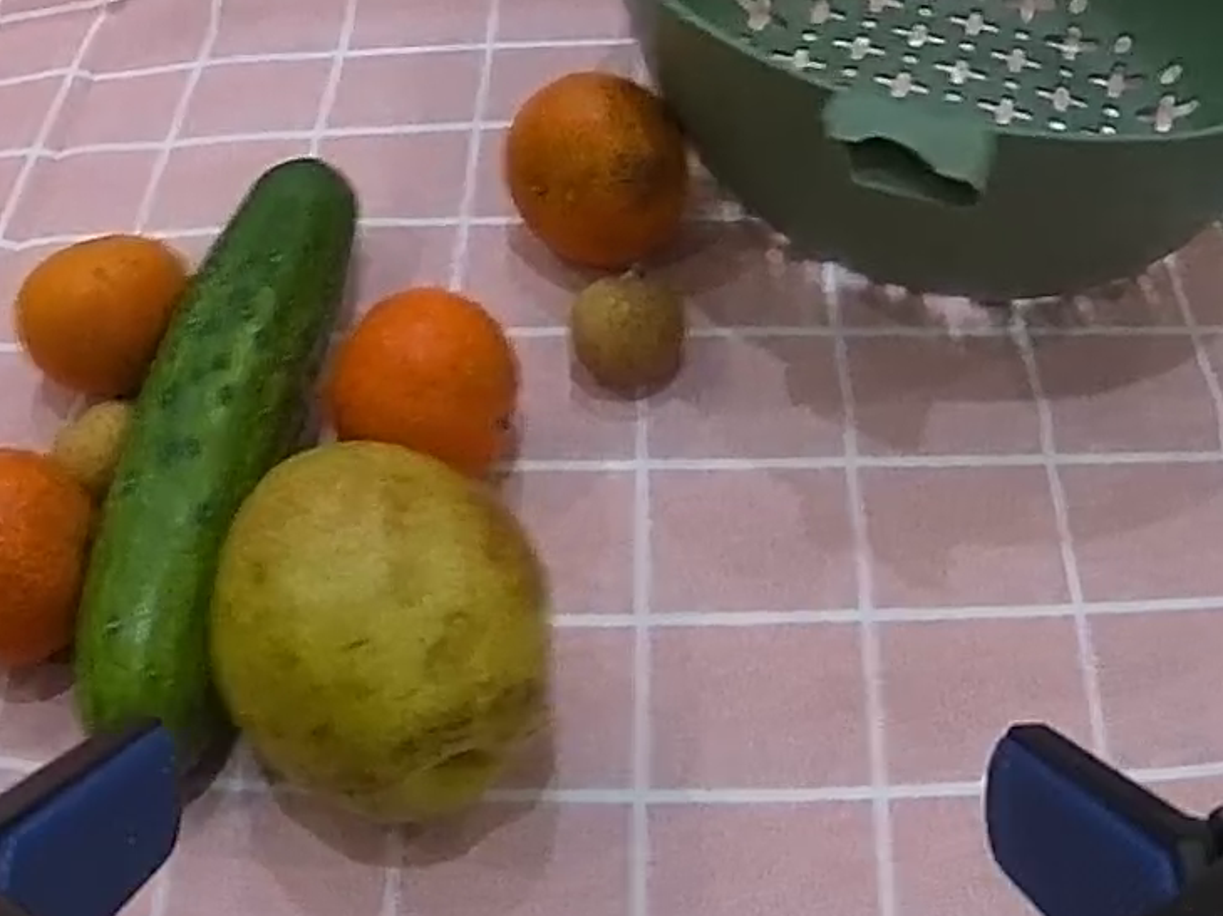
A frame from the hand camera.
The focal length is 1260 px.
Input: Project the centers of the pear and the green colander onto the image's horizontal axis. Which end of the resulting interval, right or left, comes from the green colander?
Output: Right
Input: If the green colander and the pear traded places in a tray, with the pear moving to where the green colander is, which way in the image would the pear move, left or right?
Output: Right
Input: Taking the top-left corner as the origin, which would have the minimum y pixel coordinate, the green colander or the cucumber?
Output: The green colander
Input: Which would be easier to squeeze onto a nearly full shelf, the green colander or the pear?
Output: The pear
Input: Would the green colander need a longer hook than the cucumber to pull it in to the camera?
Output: Yes
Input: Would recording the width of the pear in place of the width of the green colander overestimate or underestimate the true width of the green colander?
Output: Underestimate
